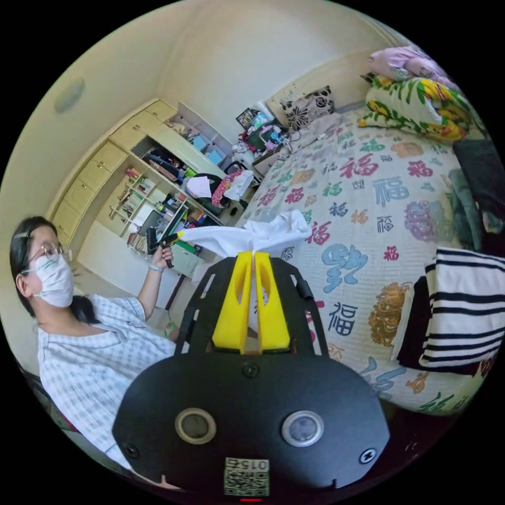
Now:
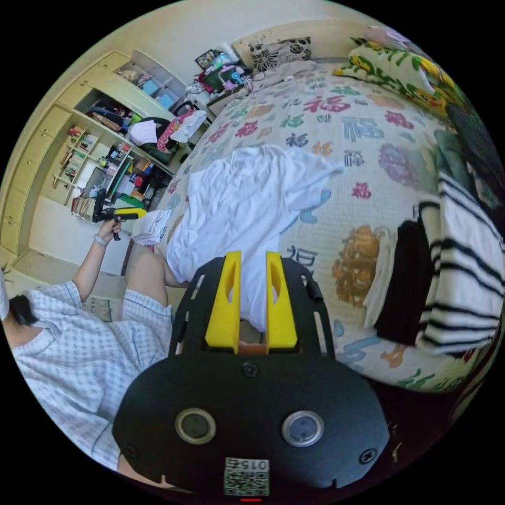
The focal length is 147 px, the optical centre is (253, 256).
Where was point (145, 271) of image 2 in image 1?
hidden
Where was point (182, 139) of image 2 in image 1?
[234, 197]
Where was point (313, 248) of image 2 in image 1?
[354, 304]
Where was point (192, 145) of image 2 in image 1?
[243, 203]
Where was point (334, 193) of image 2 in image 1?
[370, 258]
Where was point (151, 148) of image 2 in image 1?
[205, 201]
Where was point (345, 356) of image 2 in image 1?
[377, 386]
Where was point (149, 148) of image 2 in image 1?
[203, 201]
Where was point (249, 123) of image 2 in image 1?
[295, 190]
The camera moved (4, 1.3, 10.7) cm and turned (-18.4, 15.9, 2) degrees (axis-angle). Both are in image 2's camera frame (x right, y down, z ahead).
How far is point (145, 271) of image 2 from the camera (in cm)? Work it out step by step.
In image 1: hidden, so can't triangulate
Depth: about 46.4 cm
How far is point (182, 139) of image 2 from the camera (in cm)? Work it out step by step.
In image 1: (234, 197)
Lens distortion: too large to triangulate
Depth: about 90.0 cm
